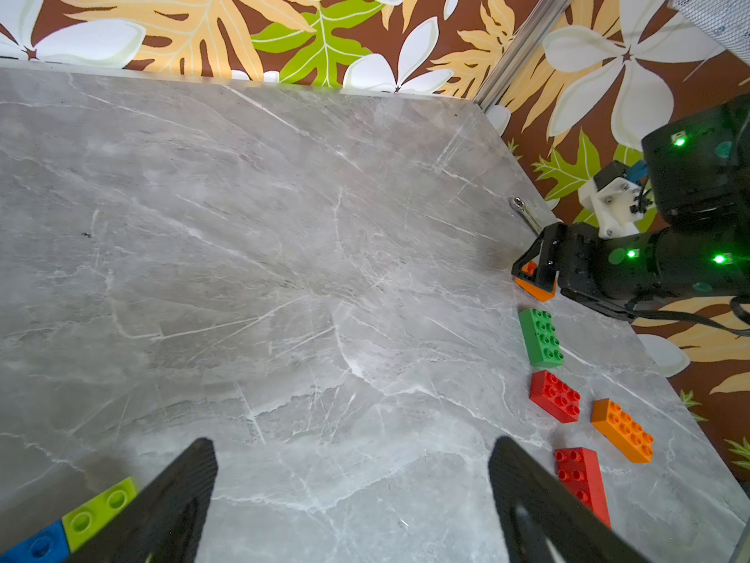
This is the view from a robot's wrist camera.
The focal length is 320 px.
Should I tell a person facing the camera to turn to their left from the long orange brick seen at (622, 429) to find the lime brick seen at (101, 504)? no
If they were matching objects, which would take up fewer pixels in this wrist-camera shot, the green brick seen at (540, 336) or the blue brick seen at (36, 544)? the green brick
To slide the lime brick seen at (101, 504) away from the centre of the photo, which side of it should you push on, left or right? right
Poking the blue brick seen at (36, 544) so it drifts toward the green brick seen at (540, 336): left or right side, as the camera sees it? left
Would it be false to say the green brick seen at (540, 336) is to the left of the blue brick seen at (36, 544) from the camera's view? yes
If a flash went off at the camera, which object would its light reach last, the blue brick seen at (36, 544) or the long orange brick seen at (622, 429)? the long orange brick
